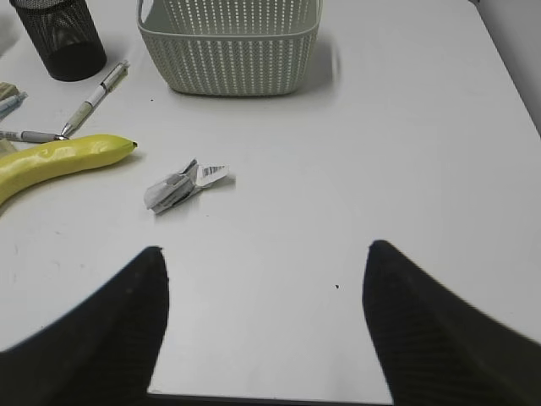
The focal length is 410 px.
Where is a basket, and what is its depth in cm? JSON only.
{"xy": [228, 50], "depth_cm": 45.2}
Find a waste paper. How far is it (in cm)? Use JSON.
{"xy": [177, 189], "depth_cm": 39.8}
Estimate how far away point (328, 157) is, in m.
0.448
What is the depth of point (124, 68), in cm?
55.3
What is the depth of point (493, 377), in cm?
6.0
